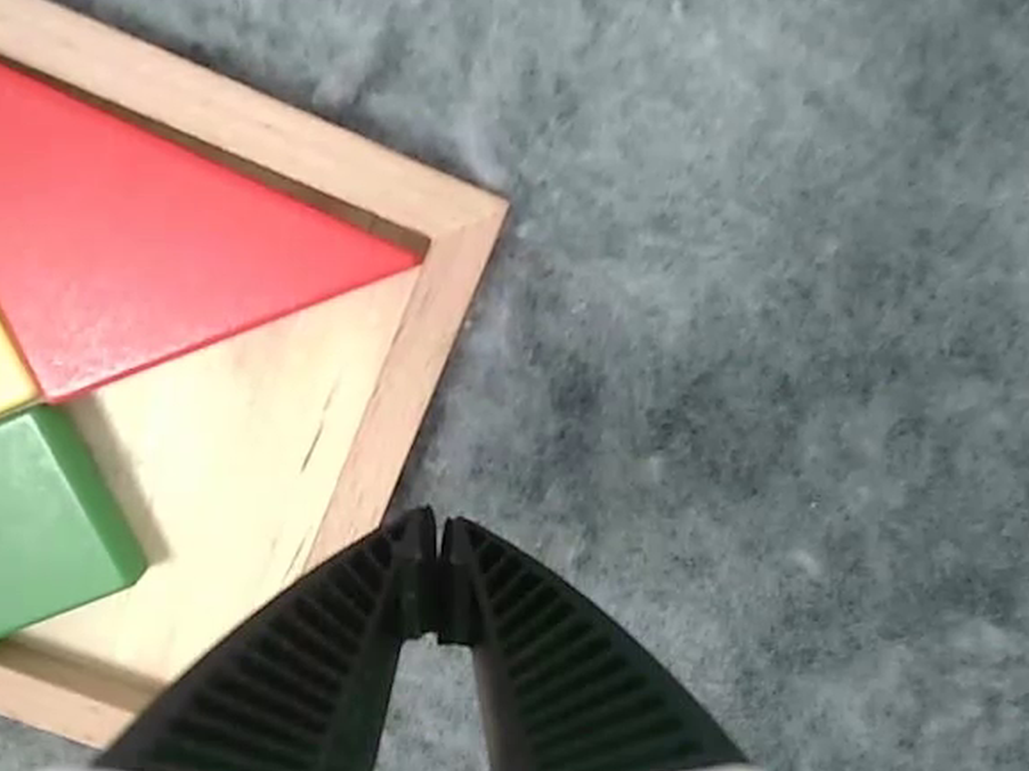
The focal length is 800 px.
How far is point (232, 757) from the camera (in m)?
0.080
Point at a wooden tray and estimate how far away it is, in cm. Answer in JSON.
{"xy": [251, 454], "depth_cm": 15.1}
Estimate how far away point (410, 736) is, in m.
0.164
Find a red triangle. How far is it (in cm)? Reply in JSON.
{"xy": [125, 250], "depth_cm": 13.5}
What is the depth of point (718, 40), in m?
0.141
